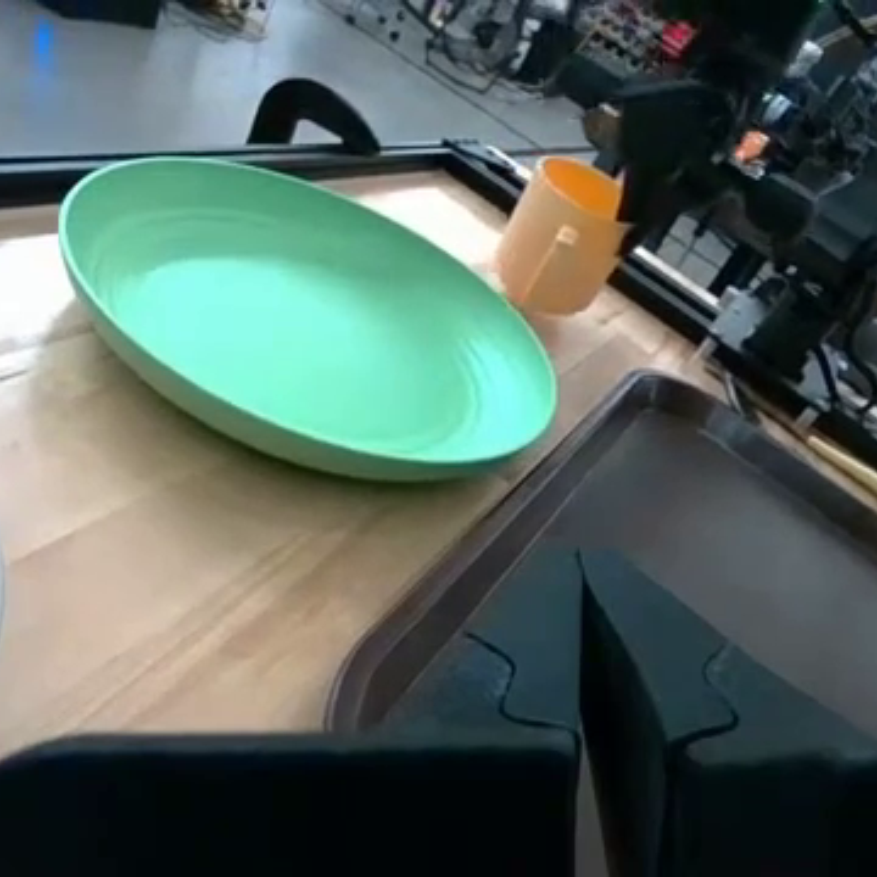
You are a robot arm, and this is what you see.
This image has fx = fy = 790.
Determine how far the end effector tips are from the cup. It measures 44.3 cm.
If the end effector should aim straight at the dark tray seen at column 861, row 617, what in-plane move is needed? Translate 20.5 cm right and 21.1 cm down.
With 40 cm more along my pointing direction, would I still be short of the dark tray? No.
